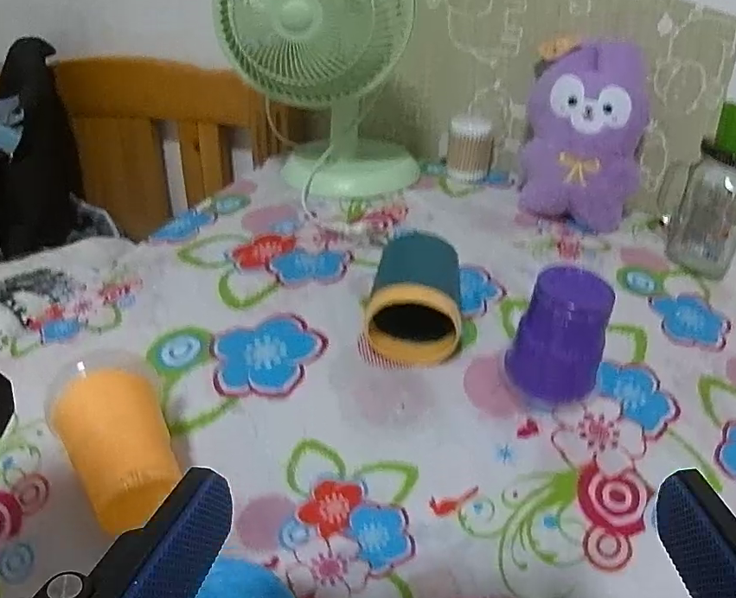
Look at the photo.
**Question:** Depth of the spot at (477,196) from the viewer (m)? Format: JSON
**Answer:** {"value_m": 0.619}

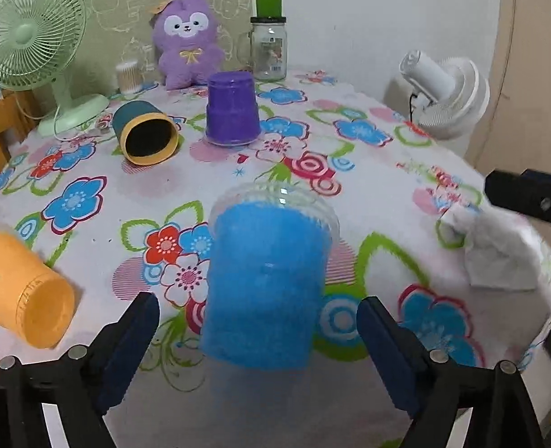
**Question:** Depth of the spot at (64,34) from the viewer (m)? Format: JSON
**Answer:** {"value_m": 0.264}

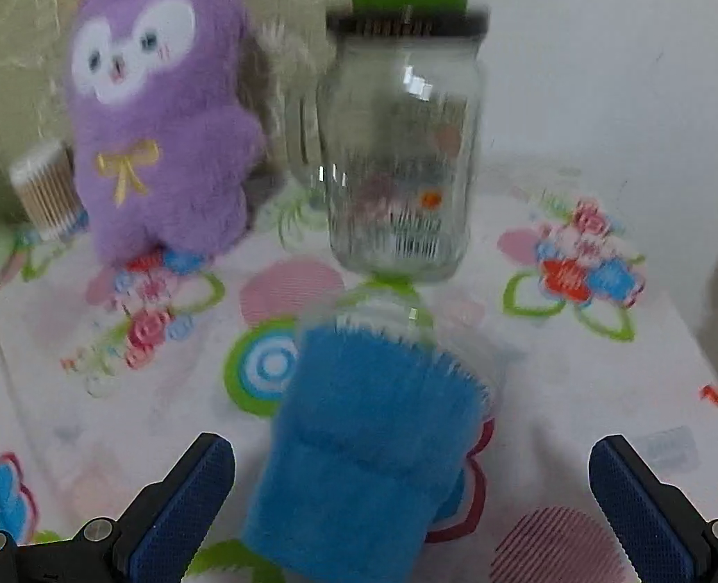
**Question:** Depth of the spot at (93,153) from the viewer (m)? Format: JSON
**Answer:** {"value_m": 0.214}

